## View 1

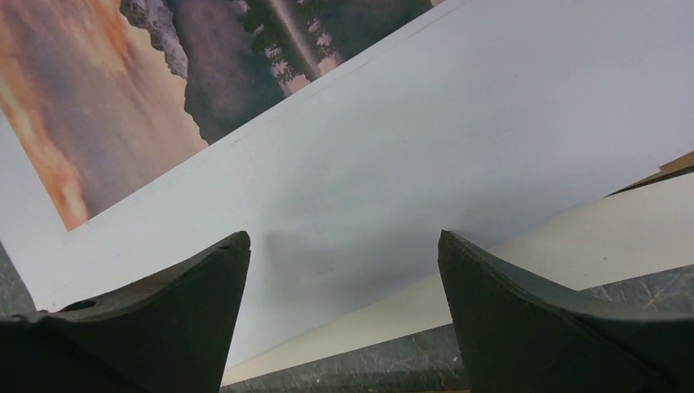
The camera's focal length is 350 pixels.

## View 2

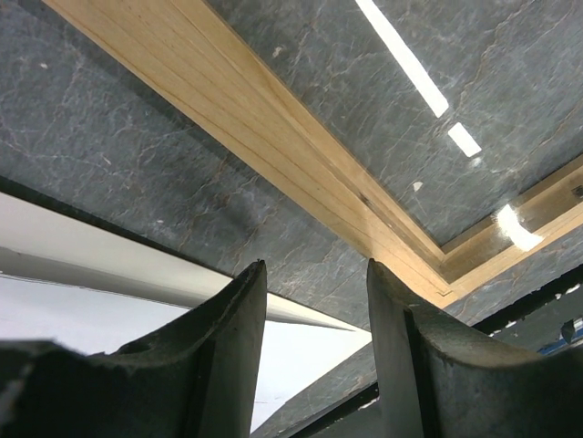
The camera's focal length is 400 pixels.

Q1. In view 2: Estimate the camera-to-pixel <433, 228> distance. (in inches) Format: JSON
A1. {"value_in": 6.6}

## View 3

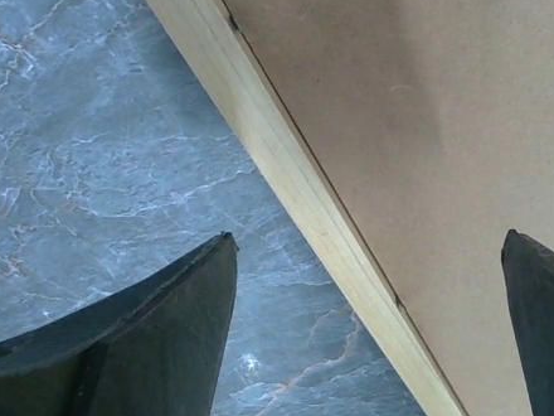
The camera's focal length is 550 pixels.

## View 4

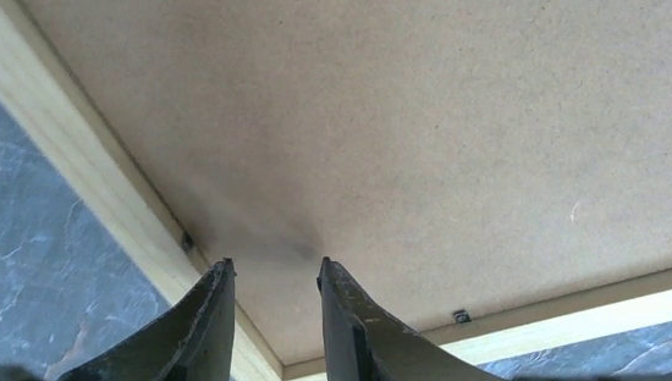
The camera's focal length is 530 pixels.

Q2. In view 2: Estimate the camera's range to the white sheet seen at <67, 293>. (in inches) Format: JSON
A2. {"value_in": 5.6}

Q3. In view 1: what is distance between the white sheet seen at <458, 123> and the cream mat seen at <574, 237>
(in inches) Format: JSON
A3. {"value_in": 2.7}

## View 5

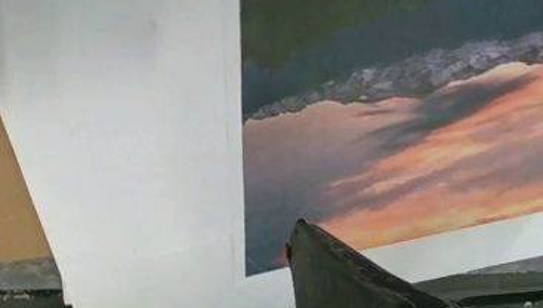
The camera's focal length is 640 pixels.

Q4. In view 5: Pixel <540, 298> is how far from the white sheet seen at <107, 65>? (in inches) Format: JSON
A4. {"value_in": 11.3}

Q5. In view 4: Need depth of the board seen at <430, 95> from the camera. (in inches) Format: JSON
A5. {"value_in": 5.1}

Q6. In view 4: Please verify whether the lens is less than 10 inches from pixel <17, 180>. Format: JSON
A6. {"value": true}

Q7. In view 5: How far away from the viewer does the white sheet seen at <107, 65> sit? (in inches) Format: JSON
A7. {"value_in": 7.1}

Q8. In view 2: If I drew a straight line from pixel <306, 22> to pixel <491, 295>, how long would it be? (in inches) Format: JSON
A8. {"value_in": 7.0}

